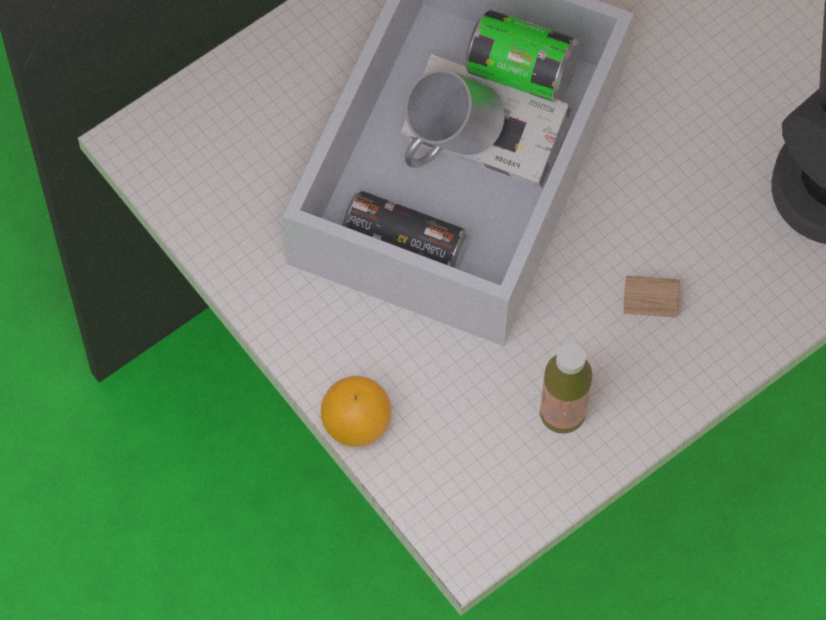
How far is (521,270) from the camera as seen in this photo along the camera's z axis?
285.1 cm

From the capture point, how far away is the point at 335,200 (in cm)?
301.3

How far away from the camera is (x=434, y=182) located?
3.02m

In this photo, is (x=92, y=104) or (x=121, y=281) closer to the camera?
(x=92, y=104)

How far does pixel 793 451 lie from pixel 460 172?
1.04m

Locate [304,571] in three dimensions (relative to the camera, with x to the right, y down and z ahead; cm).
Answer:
(-15.4, 36.9, 378.8)

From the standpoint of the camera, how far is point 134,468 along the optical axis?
12.631 ft

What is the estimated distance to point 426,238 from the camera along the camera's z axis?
9.635 ft

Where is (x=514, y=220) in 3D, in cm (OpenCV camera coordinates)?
(11.3, -10.1, 300.4)

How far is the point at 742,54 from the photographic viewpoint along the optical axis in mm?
3096

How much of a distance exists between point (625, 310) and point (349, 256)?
31.3 centimetres

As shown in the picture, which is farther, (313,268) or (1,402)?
(1,402)

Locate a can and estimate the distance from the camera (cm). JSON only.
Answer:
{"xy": [407, 228], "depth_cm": 294.1}

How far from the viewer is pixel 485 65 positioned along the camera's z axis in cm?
293.3

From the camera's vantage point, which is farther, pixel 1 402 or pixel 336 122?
pixel 1 402

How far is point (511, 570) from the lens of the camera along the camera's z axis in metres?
2.84

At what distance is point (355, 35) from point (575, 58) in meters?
0.29

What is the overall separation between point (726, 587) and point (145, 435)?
85.9 cm
